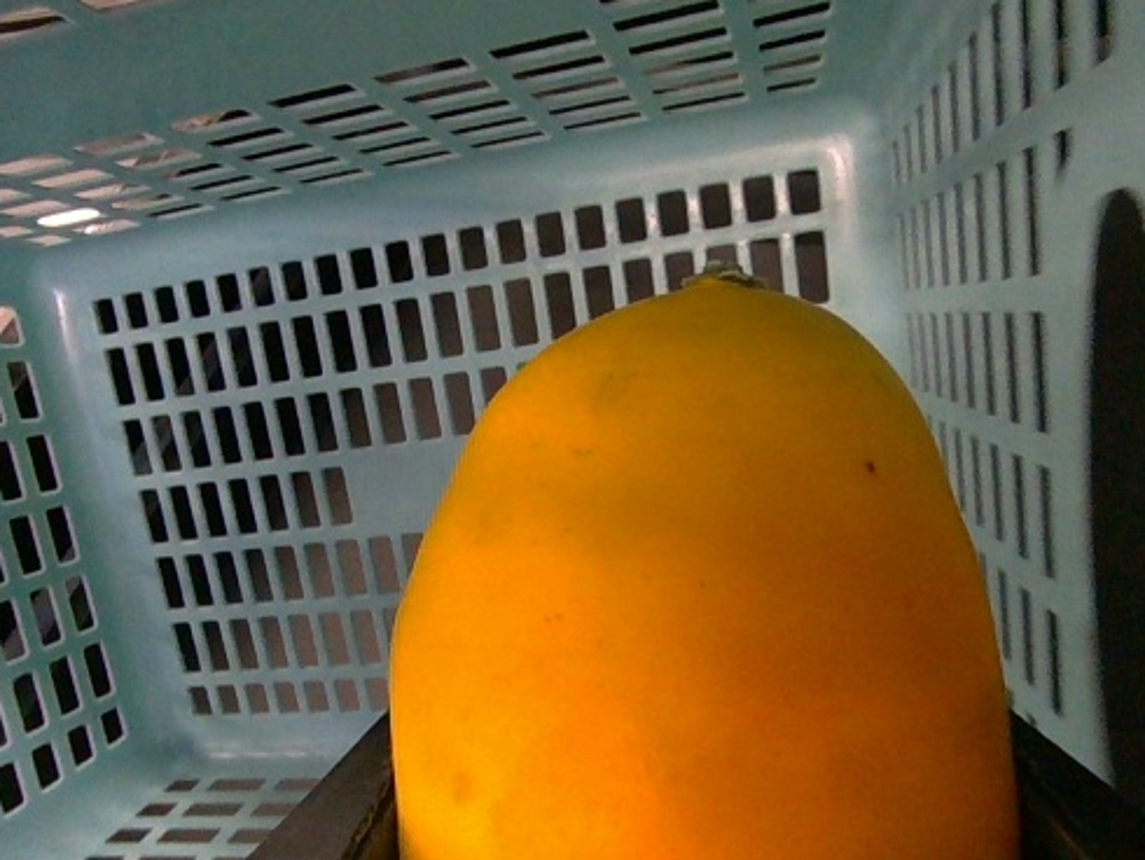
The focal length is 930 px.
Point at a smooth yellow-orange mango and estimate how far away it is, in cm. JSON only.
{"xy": [709, 688], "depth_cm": 6.9}
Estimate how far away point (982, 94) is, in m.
0.174
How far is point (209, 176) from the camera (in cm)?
27.5
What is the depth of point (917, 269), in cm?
25.2
